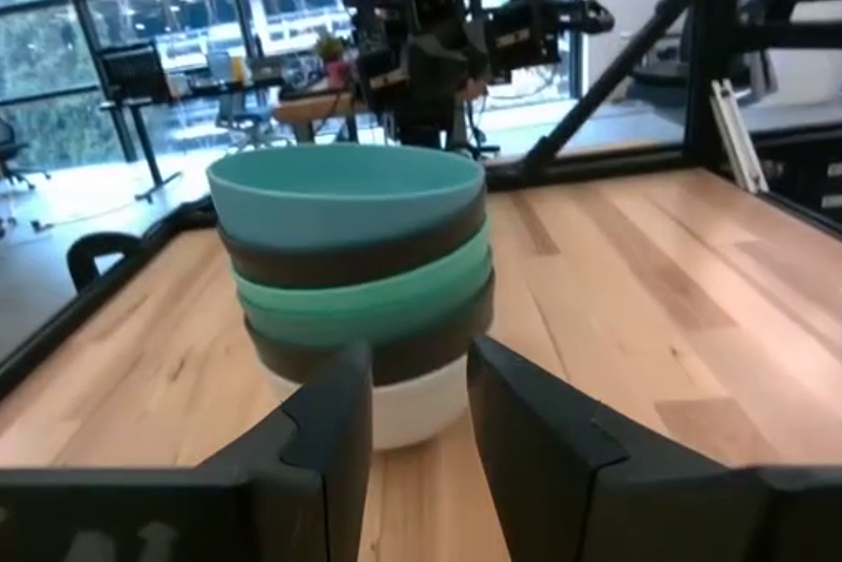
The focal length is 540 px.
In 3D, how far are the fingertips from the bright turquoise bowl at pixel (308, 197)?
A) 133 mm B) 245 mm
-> A
